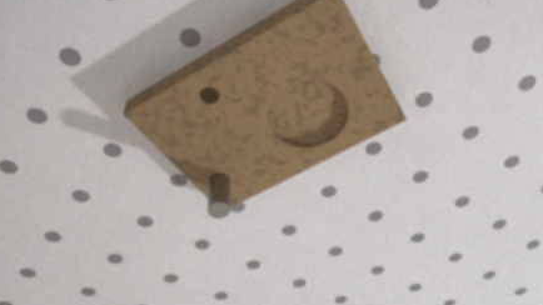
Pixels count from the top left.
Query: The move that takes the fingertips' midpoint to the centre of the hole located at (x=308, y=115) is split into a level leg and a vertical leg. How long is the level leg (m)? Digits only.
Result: 0.02
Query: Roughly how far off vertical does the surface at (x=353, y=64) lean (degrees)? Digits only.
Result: 90
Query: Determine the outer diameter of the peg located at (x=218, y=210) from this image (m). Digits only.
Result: 0.01
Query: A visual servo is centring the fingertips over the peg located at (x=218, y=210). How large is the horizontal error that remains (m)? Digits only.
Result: 0.05
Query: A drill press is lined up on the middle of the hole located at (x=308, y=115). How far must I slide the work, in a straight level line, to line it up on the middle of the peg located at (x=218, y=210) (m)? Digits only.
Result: 0.05
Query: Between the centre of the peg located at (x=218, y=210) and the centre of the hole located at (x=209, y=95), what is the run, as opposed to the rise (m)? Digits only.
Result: 0.04
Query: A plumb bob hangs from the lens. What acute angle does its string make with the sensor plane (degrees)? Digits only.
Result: 51
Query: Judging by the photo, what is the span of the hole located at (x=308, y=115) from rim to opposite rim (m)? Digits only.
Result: 0.03
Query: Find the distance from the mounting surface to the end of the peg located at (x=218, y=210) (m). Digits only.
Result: 0.02
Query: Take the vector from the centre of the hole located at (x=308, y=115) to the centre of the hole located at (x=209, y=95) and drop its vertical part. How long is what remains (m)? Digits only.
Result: 0.04
